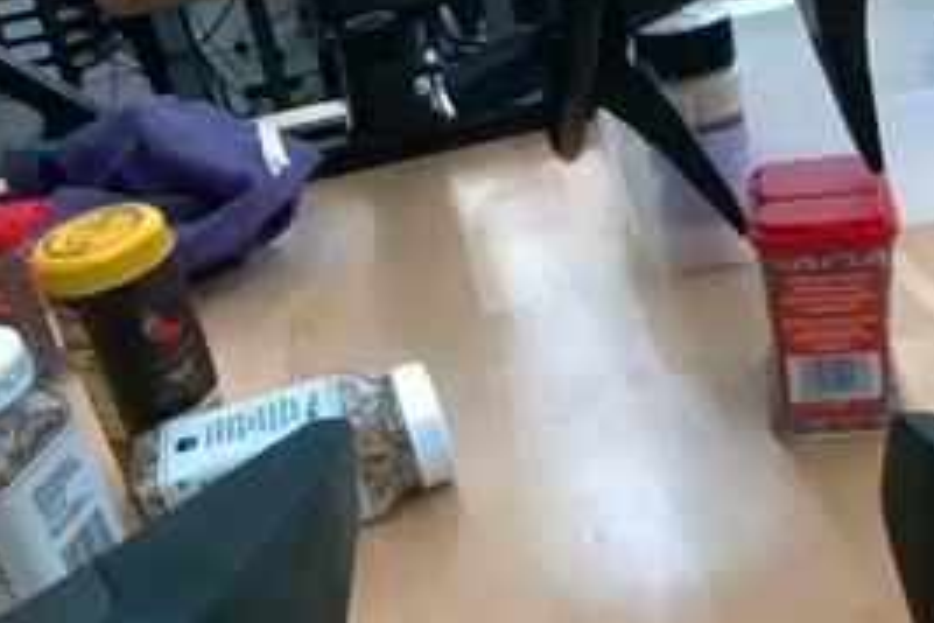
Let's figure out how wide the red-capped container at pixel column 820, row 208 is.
3.9 cm
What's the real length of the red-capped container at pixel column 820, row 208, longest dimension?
10.1 cm
